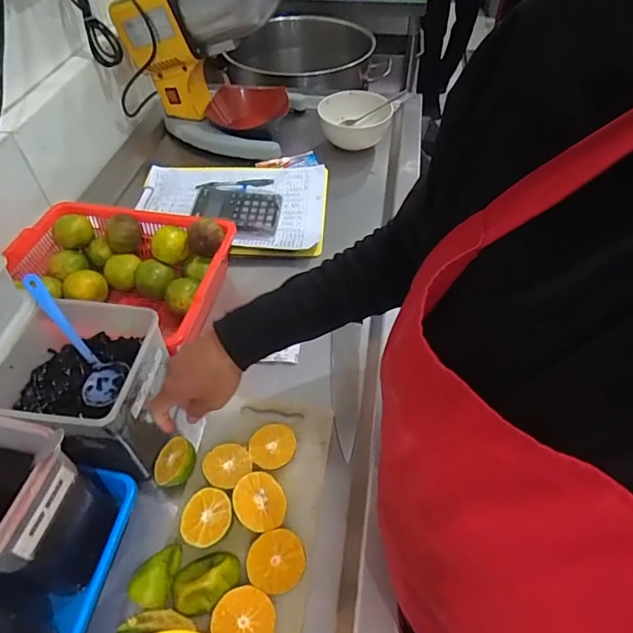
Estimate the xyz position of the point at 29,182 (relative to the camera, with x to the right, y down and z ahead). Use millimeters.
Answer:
(-453, -212, 751)

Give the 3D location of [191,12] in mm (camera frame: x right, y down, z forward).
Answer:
(-206, -501, 786)

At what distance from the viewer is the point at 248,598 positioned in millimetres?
425

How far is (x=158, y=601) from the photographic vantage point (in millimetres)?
427

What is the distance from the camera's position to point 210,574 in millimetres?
433

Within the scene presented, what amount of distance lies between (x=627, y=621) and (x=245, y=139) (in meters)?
0.892

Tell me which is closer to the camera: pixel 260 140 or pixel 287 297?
pixel 287 297

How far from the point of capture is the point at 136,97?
3.124 feet

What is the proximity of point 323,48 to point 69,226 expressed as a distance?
102.8 centimetres

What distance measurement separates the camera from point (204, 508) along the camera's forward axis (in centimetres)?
47.4

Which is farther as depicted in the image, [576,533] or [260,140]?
[260,140]

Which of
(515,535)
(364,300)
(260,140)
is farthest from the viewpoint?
(260,140)

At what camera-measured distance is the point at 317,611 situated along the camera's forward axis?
448mm

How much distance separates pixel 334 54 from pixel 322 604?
4.669 feet

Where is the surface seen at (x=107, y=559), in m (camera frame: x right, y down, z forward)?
(-0.196, 0.229, 0.448)

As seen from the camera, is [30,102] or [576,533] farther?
[30,102]

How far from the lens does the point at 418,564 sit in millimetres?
293

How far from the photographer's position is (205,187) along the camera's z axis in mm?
829

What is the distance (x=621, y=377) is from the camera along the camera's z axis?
178 millimetres

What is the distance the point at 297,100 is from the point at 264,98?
2.74 inches

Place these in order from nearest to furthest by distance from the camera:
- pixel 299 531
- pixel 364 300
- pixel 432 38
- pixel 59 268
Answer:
pixel 364 300 → pixel 299 531 → pixel 59 268 → pixel 432 38

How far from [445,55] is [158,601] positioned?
259.3cm

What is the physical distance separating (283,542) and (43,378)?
302 millimetres
